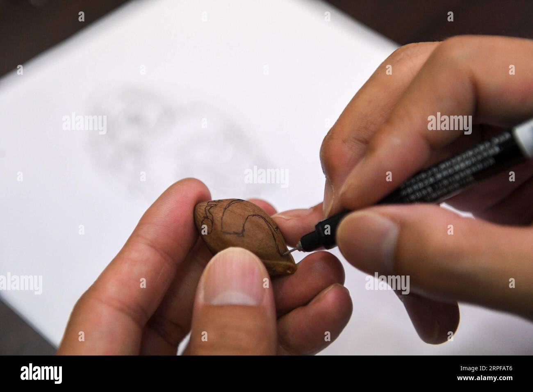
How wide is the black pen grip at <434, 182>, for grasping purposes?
0.9 centimeters
